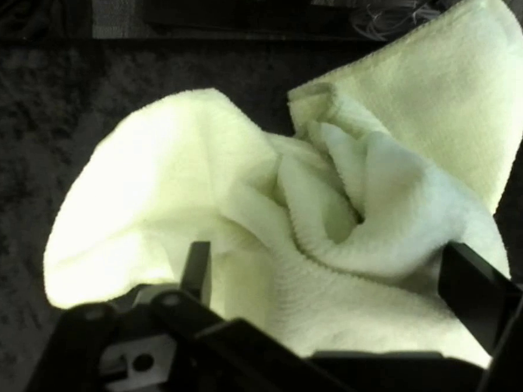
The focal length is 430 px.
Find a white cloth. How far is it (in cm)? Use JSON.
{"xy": [329, 211], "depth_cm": 16.3}
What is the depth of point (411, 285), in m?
0.155
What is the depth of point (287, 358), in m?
0.085
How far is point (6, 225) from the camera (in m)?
0.223
